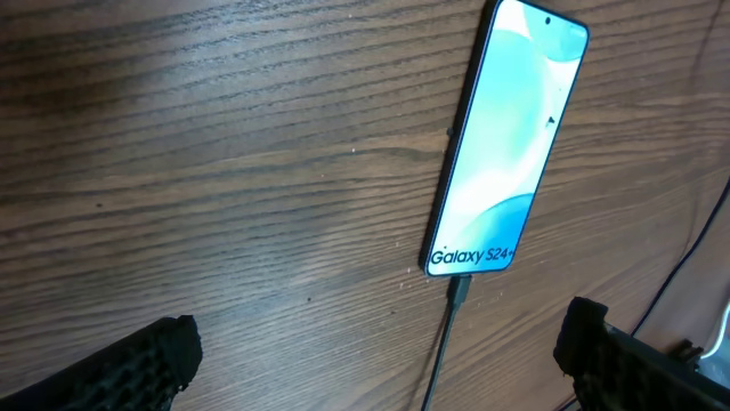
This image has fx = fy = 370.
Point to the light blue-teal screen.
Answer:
(505,137)
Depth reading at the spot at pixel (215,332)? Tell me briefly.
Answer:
Around 181 millimeters.
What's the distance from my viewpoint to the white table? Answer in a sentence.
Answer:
I can't find the white table in this picture.
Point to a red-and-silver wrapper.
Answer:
I don't see any red-and-silver wrapper in this image.
